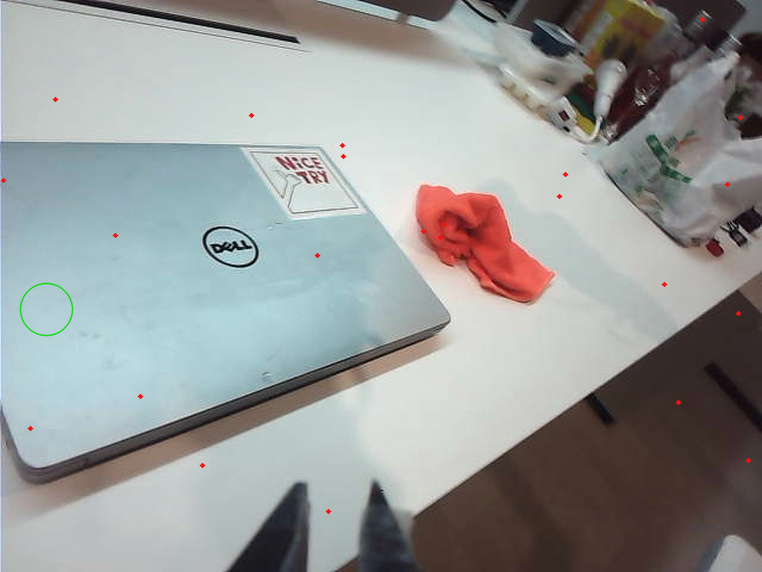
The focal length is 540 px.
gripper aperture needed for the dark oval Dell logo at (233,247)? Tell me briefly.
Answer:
Looks like 40 mm.
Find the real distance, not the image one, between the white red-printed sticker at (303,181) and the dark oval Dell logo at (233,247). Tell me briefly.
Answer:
Estimated: 127 mm.
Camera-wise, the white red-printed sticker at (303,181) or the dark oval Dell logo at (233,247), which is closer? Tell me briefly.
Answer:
The dark oval Dell logo is closer.
